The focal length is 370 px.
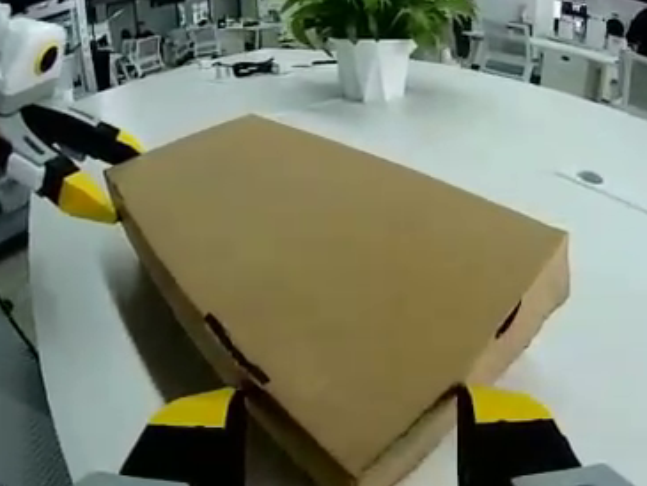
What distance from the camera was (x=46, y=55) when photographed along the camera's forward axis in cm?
20.7

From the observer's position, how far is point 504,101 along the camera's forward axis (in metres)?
0.701

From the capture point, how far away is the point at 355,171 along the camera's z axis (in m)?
0.217

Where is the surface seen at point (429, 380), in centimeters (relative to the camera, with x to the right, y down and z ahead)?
(3.1, 4.1, 10.3)

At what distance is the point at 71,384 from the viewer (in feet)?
0.682

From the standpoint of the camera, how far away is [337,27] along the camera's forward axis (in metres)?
0.615

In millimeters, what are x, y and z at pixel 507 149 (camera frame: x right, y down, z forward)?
(264, -133, 479)

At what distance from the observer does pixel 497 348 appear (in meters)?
0.119

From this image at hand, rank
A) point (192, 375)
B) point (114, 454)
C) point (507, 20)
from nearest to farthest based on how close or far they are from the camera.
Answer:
point (114, 454) → point (192, 375) → point (507, 20)

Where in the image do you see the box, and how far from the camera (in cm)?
(328,279), 14.3 cm

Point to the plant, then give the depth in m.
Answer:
(378, 22), 0.583 m

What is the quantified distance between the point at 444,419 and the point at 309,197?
0.129 m

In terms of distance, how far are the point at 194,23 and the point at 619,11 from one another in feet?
24.535

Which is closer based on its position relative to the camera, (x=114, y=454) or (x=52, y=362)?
(x=114, y=454)

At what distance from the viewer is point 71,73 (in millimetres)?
1695

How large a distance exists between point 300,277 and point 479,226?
0.085m

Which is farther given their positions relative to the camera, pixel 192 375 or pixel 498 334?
pixel 192 375

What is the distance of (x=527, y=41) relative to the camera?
8.152 ft

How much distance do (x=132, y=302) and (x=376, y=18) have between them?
0.595 meters
